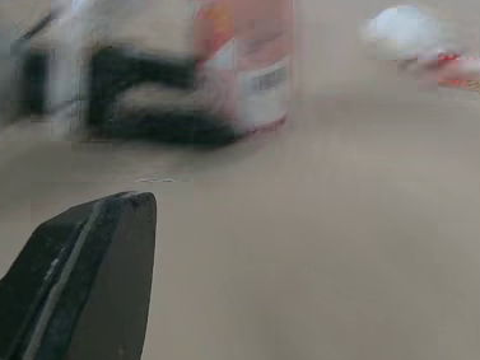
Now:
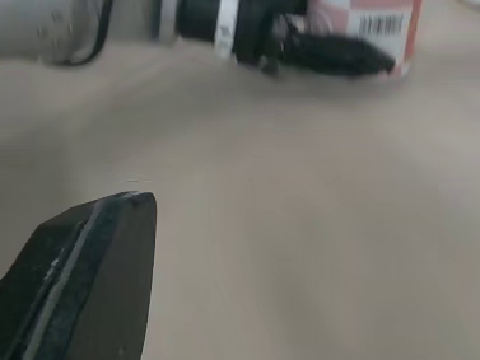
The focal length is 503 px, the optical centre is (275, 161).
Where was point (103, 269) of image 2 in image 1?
on the gripper
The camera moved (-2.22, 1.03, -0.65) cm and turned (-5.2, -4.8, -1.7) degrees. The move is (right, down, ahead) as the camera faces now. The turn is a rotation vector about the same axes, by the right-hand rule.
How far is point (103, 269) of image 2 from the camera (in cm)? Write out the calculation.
Match in image 1: it moves with the camera, so can't triangulate
Depth by eye ~ 6.7 cm
